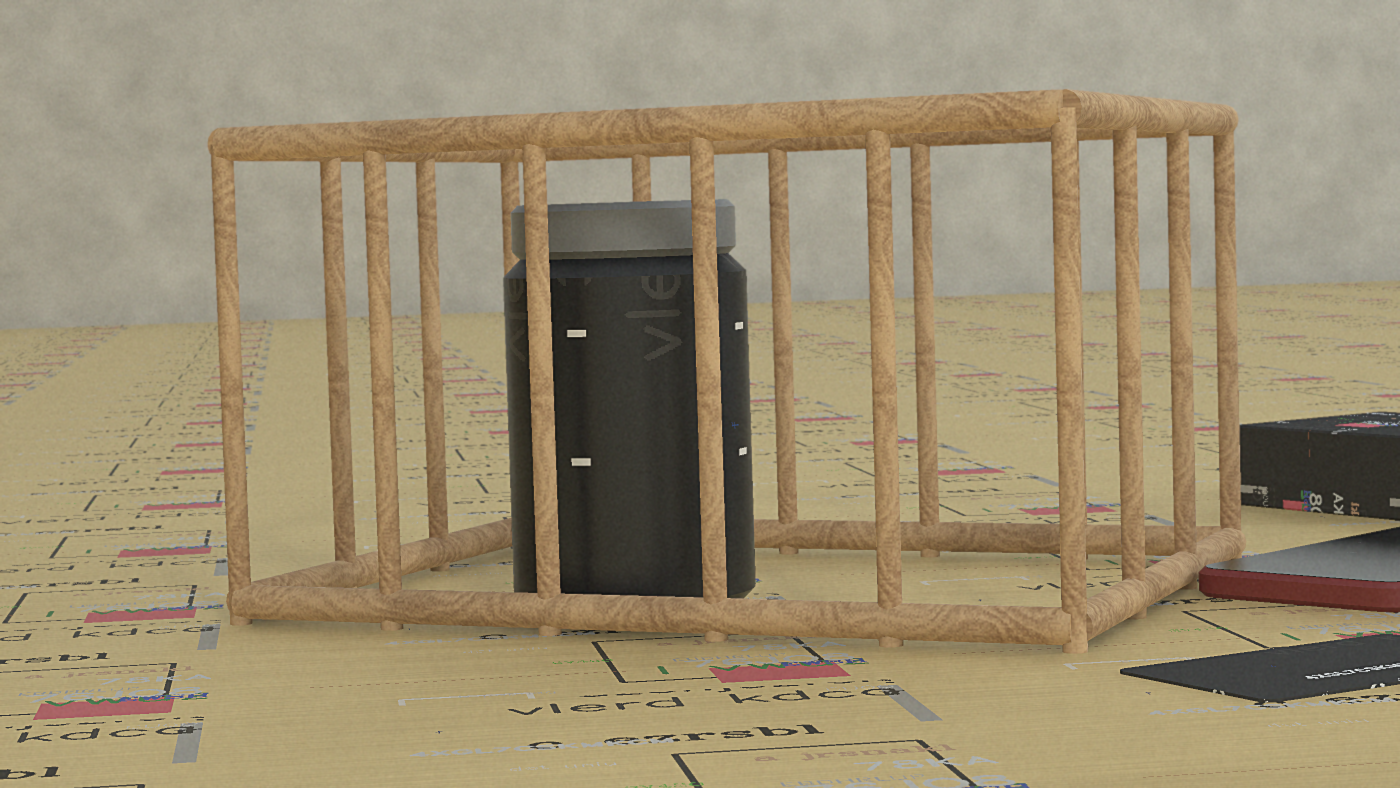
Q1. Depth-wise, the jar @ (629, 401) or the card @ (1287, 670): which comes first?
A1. The card

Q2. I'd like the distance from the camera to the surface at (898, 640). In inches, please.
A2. Around 28.6 inches

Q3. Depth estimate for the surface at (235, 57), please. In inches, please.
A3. Around 128.3 inches

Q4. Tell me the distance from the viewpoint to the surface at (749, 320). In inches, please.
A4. Around 111.9 inches

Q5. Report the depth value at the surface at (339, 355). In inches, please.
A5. Around 33.4 inches

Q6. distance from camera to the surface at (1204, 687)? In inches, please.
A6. Around 25.5 inches

